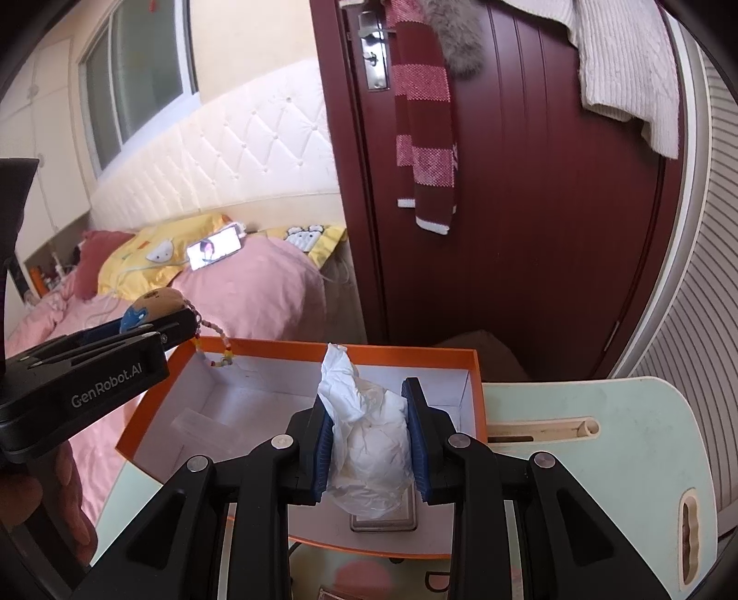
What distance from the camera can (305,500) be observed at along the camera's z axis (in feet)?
0.213

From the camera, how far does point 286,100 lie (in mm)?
496

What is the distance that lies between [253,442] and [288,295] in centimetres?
35.8

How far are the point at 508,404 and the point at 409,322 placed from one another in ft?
1.955

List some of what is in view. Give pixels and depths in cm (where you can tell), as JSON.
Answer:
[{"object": "crumpled tissue", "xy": [369, 442], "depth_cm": 8.8}, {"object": "orange box", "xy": [475, 364], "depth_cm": 16.5}, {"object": "desk", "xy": [600, 462]}]

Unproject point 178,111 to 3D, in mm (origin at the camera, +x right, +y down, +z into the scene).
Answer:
(-604, -646, 574)

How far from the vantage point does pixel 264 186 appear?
2.189ft

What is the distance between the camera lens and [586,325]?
592 mm

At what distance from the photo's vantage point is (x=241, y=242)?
2.248ft

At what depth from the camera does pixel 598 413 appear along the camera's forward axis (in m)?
0.177

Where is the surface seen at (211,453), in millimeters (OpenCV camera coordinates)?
(-132, 118, 192)

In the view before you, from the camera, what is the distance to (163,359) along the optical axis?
0.092 m

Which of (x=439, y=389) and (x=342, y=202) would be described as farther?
(x=342, y=202)

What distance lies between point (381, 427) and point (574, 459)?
18.1cm

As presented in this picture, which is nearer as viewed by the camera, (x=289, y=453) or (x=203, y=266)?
(x=289, y=453)

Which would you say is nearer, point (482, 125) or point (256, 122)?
point (482, 125)

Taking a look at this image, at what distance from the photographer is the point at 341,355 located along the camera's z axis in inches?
4.13

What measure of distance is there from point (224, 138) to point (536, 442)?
0.892 meters
